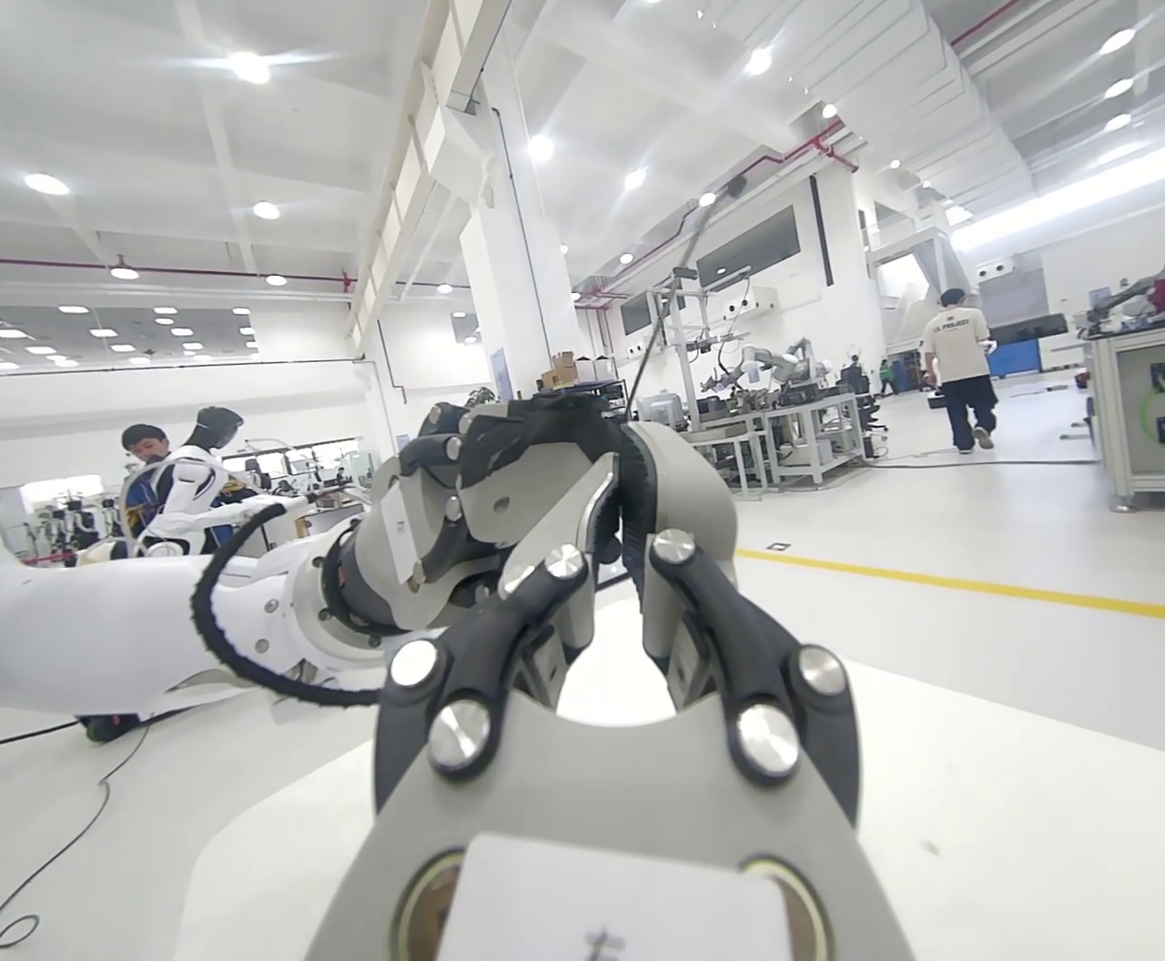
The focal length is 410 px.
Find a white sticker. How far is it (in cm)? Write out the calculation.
Position in the image: (528, 899)
Edges: (454, 897), (782, 897)
Size in pixels = 782 − 454 = 328 px
True size ≈ 3.5 cm
Depth = focal length × true size / size in pixels = 410 × 3.5 / 328 = 4.4 cm
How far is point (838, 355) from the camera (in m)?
5.465
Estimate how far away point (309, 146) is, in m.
3.709
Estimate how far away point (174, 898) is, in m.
1.059
